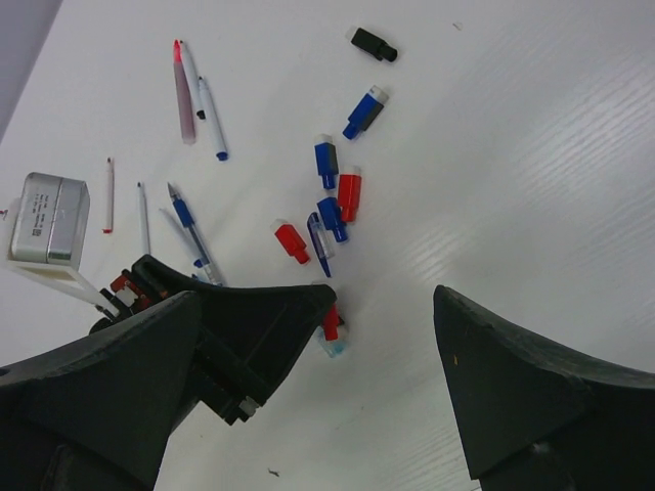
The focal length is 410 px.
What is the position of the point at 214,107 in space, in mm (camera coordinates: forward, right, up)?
(375, -107, 131)

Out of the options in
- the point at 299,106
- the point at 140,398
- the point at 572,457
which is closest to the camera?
the point at 572,457

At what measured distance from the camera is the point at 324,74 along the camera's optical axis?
0.310 metres

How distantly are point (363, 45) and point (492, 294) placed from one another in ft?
0.621

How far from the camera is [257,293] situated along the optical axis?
23.7cm

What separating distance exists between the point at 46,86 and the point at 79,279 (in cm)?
51.3

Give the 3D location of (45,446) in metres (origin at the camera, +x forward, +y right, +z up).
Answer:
(0.070, -0.050, -0.035)

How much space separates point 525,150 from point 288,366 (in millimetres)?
187

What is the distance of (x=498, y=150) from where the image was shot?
0.804 feet

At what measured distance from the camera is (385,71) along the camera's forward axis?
28.3 centimetres

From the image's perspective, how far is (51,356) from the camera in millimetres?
87

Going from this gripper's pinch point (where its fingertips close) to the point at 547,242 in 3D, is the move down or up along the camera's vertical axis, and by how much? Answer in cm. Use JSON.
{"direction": "up", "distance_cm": 2.2}

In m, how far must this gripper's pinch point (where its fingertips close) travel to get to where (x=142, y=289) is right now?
0.098

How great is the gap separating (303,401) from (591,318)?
21.5 cm

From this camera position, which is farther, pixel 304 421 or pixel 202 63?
pixel 202 63

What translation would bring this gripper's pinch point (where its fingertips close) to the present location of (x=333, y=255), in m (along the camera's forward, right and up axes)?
(0.160, 0.008, 0.014)

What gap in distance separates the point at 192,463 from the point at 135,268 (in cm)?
29.5

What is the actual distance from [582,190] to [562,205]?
0.012 meters

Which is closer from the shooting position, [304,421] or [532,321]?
[532,321]

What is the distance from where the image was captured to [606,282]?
0.714 feet

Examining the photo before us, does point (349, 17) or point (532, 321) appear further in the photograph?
point (349, 17)

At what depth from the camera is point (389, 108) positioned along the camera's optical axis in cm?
28.3

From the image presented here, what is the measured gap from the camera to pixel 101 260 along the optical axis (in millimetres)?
483

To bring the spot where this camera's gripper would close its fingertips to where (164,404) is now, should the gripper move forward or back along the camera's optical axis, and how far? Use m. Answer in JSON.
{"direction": "back", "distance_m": 0.032}

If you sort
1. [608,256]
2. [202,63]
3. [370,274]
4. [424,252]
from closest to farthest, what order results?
[608,256] < [424,252] < [370,274] < [202,63]

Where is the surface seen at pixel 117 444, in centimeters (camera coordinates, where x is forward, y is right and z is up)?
(9.2, -4.9, -4.5)

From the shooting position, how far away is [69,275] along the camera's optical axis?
0.599ft
